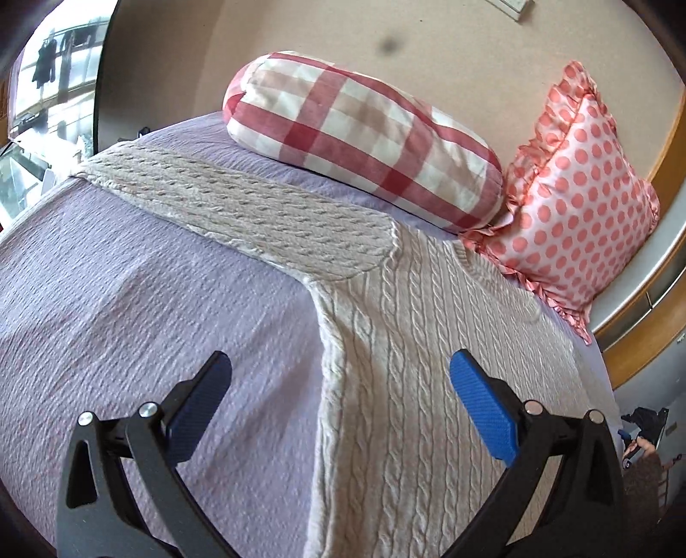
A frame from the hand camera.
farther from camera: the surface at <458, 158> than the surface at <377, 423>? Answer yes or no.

Yes.

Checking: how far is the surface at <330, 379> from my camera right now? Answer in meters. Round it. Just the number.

0.16

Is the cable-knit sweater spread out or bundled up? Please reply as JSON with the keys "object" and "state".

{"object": "cable-knit sweater", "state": "spread out"}

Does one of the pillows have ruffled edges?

Yes, it does.

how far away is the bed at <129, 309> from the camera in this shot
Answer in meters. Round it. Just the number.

0.14

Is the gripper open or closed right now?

The gripper is open.

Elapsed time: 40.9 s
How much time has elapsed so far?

40.9 s

